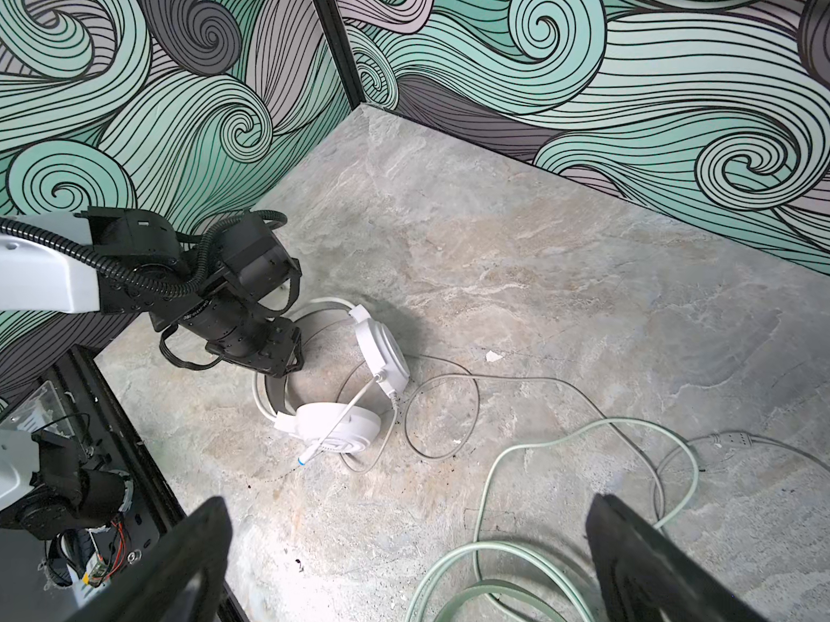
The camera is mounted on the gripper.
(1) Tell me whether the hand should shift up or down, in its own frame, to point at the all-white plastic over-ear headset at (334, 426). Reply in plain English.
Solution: To aim directly at the all-white plastic over-ear headset at (334, 426), the end effector must shift, in its own frame, down.
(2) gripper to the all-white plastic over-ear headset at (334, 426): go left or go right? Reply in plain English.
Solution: Compared with the jaws, the all-white plastic over-ear headset at (334, 426) is off to the left.
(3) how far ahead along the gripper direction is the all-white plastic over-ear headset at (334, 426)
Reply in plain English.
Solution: To be level with the all-white plastic over-ear headset at (334, 426), the gripper must still advance 0.235m.
